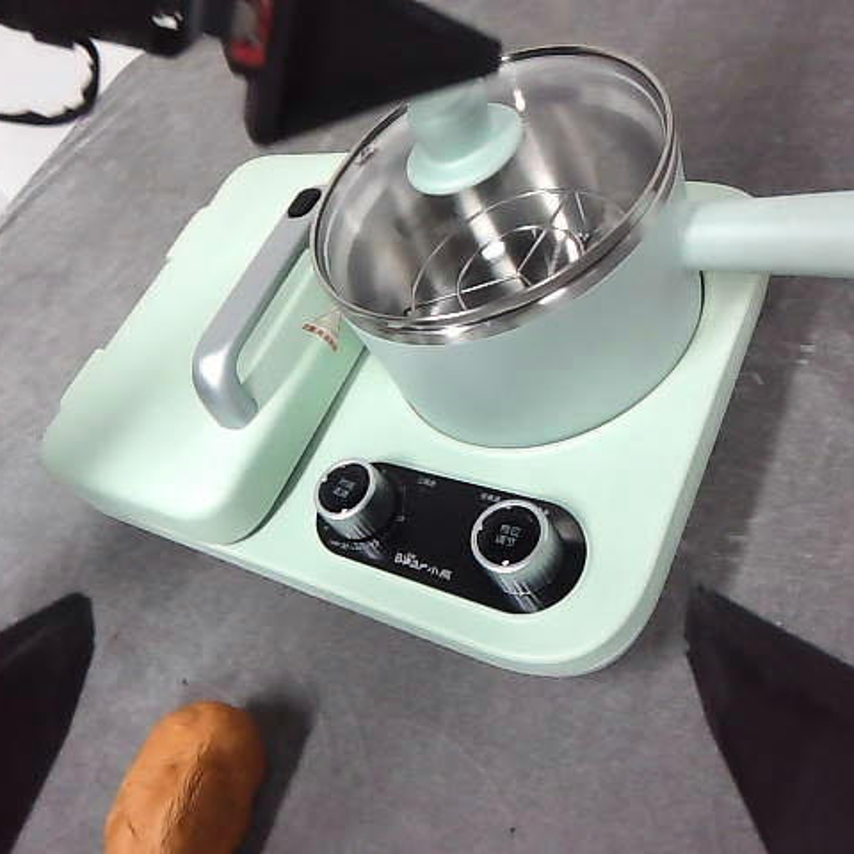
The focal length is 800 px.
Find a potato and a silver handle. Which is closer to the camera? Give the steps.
Potato: pixel (185, 796), depth ~ 34.6 cm
Silver handle: pixel (228, 401), depth ~ 38.8 cm
Compare the depths: 34.6 < 38.8
Closer: potato
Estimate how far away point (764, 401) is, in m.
0.381
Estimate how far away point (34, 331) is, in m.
0.727
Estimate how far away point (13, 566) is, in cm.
55.6
